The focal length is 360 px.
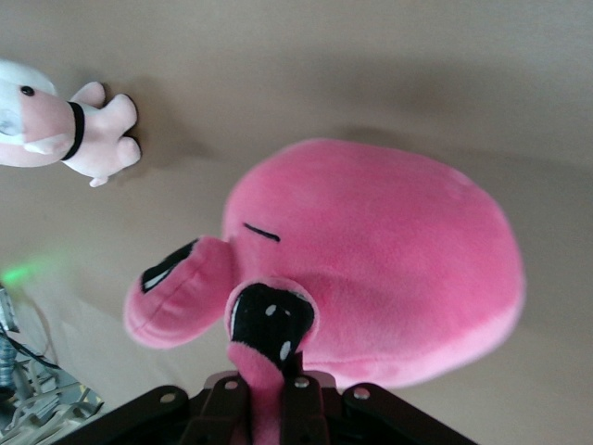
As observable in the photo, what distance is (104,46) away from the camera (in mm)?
457

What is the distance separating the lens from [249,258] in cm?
16.0

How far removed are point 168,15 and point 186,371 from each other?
0.580 m

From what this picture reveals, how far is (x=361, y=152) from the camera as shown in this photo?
0.659 ft

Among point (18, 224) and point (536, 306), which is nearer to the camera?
point (536, 306)

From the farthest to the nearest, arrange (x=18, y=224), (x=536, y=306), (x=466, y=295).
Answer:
(x=18, y=224) → (x=536, y=306) → (x=466, y=295)

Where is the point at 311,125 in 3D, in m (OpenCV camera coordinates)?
(0.013, -0.100, 0.366)

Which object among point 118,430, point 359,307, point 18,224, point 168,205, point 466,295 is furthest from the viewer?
point 18,224

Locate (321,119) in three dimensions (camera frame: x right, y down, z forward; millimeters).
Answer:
(23, -105, 358)

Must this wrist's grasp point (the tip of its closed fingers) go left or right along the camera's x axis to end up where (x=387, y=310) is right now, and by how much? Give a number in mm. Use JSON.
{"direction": "right", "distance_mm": 48}

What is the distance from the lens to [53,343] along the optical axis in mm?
938

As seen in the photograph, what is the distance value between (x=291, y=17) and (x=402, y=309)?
0.978ft

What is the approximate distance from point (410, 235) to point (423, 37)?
211 mm

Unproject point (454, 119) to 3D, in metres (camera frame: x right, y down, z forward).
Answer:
(0.133, -0.089, 0.304)

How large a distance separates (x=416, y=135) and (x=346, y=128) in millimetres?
67

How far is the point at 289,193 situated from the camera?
0.559ft

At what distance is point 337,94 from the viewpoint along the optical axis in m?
0.342

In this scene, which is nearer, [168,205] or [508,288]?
[508,288]

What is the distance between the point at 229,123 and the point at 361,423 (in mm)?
368

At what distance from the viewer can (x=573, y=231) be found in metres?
0.294

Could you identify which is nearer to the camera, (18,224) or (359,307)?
(359,307)

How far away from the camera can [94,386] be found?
91.6cm

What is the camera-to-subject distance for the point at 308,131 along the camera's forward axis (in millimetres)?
370

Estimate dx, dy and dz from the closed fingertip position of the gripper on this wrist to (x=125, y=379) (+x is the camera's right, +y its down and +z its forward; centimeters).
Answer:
(-38.4, 29.5, 64.6)

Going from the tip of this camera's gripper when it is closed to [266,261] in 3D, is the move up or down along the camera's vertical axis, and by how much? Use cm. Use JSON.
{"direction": "up", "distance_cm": 4.3}

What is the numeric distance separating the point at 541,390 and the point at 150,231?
54.0 centimetres

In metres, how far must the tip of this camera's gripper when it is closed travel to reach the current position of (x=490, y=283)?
0.111
